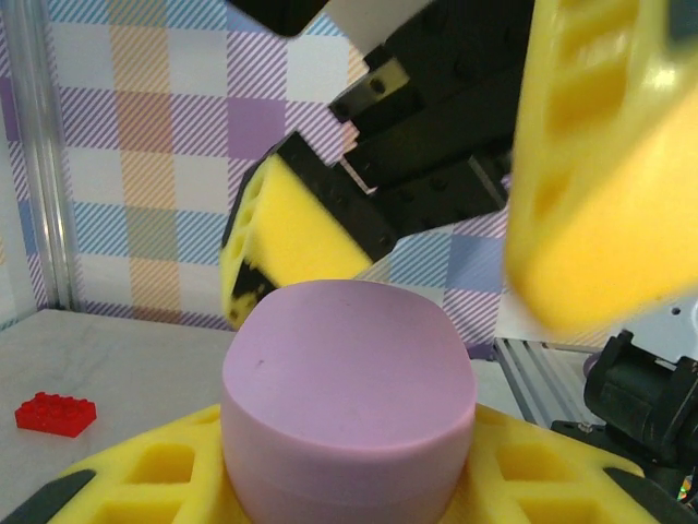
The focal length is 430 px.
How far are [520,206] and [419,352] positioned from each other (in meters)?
0.027

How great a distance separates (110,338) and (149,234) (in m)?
0.187

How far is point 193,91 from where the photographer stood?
2.074 feet

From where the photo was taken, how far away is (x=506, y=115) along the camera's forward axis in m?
0.123

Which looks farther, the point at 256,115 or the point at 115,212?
the point at 115,212

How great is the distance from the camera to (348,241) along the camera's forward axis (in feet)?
0.541

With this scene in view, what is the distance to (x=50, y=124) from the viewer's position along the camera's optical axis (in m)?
0.655

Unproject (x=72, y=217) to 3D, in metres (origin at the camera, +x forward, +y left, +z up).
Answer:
(0.711, 0.452, 0.076)

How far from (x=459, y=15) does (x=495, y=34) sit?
1.0 cm

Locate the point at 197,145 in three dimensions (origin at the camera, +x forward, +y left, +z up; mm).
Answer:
(655, 222, 181)

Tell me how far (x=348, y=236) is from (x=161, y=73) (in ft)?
1.970

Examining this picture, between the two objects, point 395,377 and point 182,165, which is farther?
point 182,165

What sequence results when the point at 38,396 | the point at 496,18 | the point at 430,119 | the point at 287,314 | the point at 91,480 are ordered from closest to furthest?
the point at 91,480 → the point at 287,314 → the point at 496,18 → the point at 430,119 → the point at 38,396

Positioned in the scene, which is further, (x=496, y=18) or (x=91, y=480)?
(x=496, y=18)

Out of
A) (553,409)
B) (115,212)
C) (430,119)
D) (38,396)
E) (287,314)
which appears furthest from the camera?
(115,212)

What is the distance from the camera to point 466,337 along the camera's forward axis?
0.699 meters

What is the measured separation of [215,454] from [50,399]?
47.1cm

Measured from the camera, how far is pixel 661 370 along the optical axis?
324 millimetres

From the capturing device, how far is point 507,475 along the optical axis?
0.068 metres

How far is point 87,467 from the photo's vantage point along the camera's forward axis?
0.061 meters

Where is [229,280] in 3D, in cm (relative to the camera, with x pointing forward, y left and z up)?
(13.9, 3.7, -0.5)

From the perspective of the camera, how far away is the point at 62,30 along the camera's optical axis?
0.624 metres
